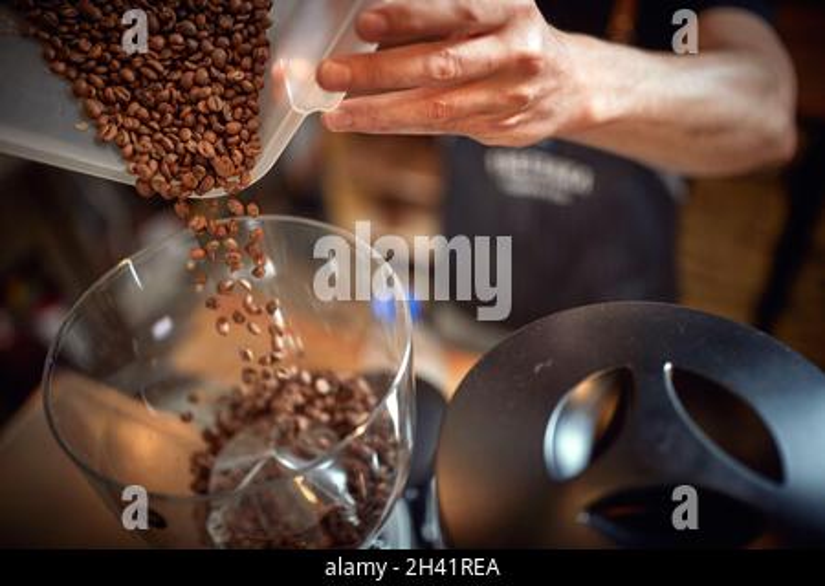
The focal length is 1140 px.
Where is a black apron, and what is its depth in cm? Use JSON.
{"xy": [567, 222], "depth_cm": 107.3}
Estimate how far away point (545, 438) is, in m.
0.561
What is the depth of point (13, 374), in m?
1.319
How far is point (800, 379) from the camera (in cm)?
55.5
